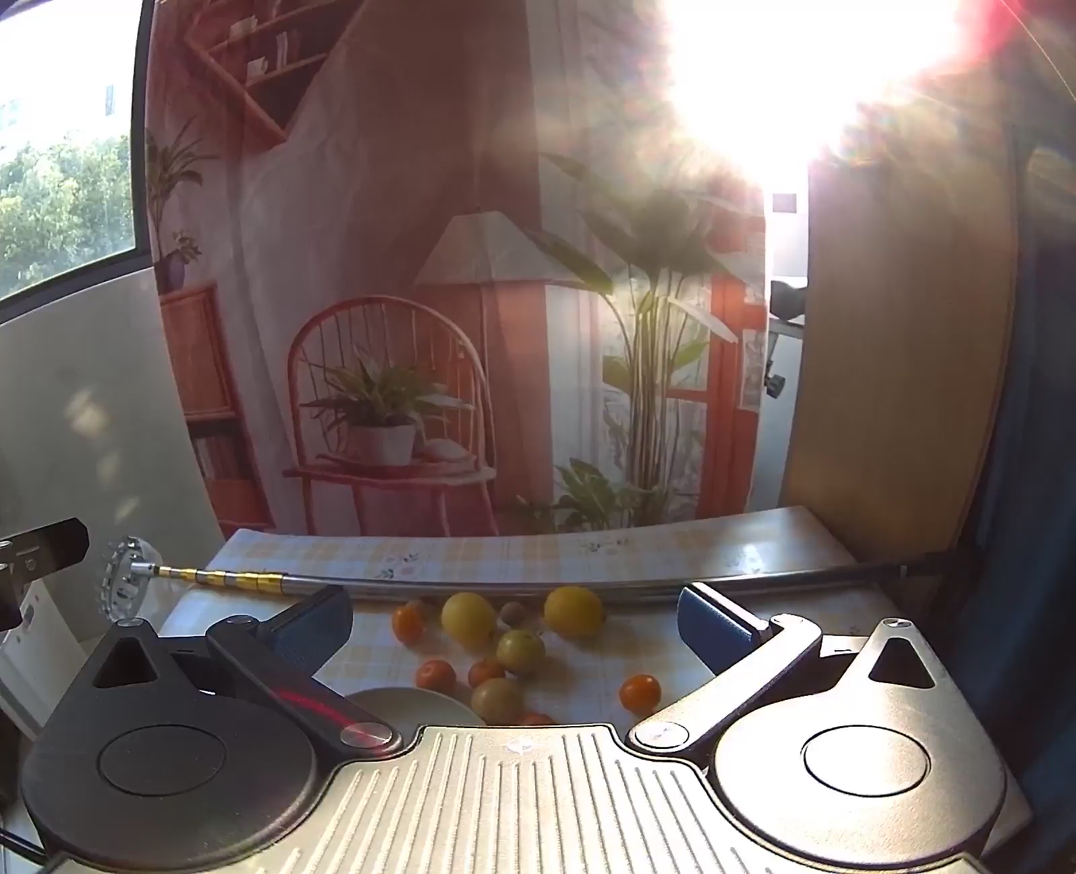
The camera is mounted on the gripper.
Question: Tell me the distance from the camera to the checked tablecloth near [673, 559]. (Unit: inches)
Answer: 25.1 in

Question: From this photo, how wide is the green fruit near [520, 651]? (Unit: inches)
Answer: 1.9 in

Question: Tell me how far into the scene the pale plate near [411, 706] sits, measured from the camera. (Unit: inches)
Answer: 17.0 in

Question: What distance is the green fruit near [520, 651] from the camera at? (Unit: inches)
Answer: 18.5 in

